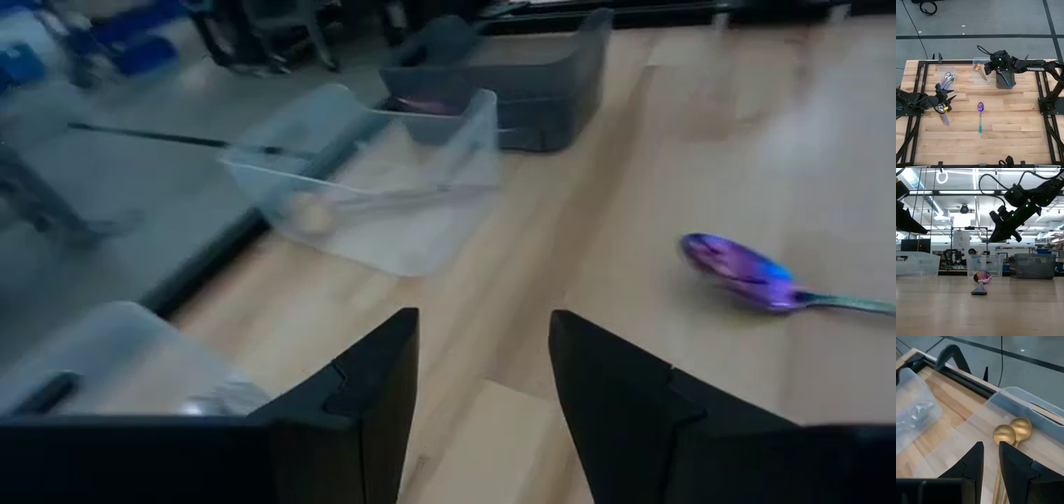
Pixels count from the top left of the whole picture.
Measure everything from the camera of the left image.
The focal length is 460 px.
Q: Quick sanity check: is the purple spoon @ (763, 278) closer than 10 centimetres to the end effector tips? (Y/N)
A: N
